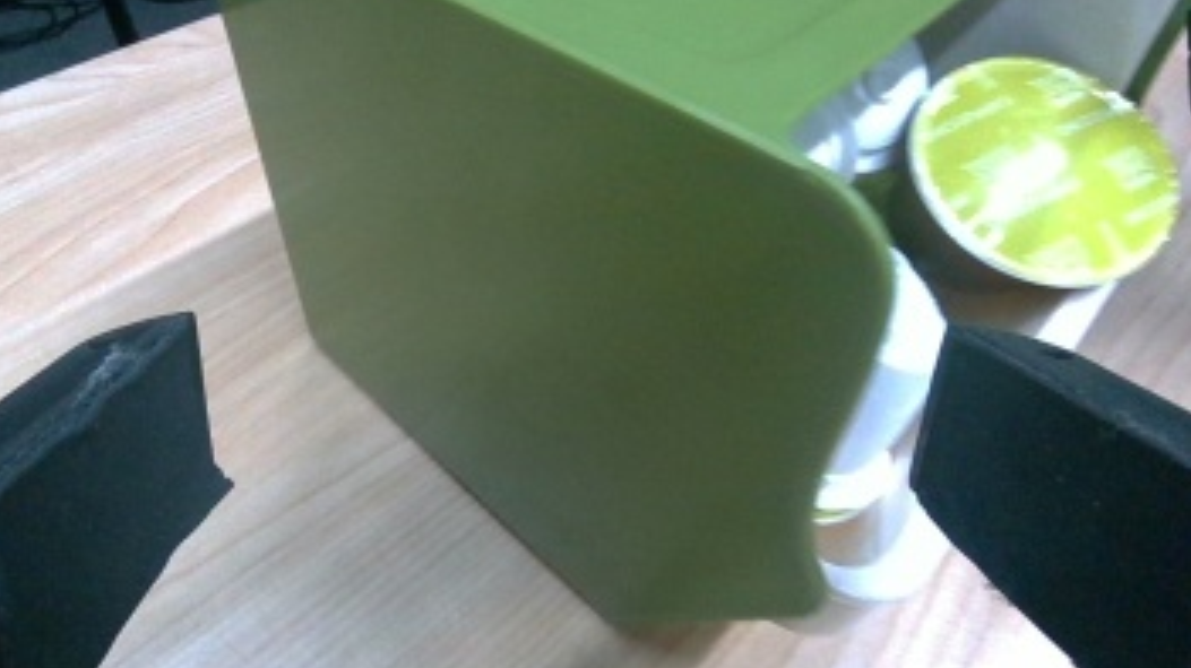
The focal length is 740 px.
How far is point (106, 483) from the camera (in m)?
0.07
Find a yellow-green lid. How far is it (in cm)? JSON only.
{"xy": [1043, 167], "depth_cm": 14.9}
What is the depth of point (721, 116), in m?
0.08
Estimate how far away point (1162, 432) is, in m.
0.06
